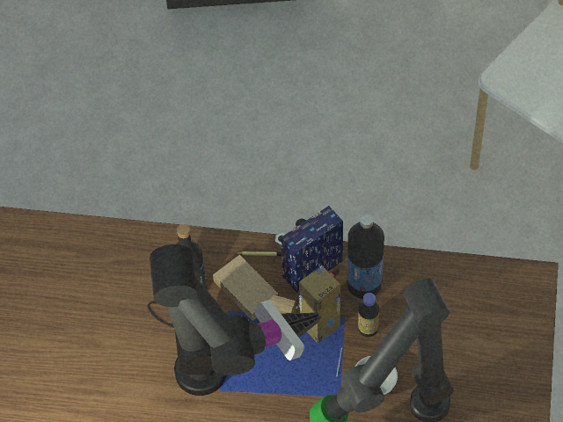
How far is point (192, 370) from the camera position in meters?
4.039

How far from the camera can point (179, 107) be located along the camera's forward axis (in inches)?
216.99

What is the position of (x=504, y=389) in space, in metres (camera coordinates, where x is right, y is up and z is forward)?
(0.541, -0.434, 4.130)

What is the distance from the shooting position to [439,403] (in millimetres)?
4055

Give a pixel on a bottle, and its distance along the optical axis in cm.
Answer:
[369,316], 412.1 cm

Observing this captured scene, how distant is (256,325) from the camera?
387.2 cm

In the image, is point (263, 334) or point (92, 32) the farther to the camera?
point (92, 32)

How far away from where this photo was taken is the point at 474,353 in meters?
4.183

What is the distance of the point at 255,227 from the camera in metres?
5.268

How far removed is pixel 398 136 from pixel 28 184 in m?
1.182

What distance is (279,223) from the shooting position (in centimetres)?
527.3

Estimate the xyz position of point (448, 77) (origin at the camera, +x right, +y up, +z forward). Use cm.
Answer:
(54.3, 43.4, 554.8)

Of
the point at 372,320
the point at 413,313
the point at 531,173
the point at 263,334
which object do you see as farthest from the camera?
the point at 531,173

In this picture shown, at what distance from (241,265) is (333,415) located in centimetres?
59.9

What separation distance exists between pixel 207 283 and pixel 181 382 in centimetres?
30.0

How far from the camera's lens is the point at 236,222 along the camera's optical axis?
17.317 feet

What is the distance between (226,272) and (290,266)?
7.00 inches

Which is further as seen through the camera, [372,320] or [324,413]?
[372,320]
